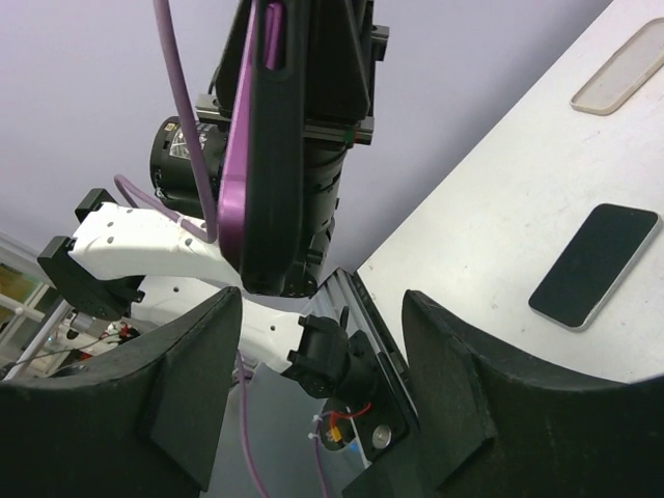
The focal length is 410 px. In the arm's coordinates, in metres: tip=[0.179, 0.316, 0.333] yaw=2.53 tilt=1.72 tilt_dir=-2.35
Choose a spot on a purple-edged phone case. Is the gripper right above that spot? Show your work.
Purple-edged phone case: at (242, 156)
Spot straight below the gripper: below the picture
Gap right in the picture ≈ 0.039 m
Gap up in the picture ≈ -0.028 m (measured in the arm's xy plane; from this camera angle, the point appears above the landing spot)
Picture right, in the arm's axes = (cos(yaw), sin(yaw)) = (cos(2.53), sin(2.53)) = (-0.819, 0.574)
Picture up, in the arm's axes = (-sin(yaw), cos(yaw)) = (-0.574, -0.819)
Move = gap right × picture right + gap up × picture up = 0.039 × (-0.819, 0.574) + (-0.028) × (-0.574, -0.819) = (-0.016, 0.045) m
Goal = tip + move = (0.179, 0.316) + (-0.016, 0.045) = (0.163, 0.361) m
Distance to move = √((-0.016)² + 0.045²) = 0.048 m
Lined up (within 0.02 m)? 0.048 ≥ 0.02, so no
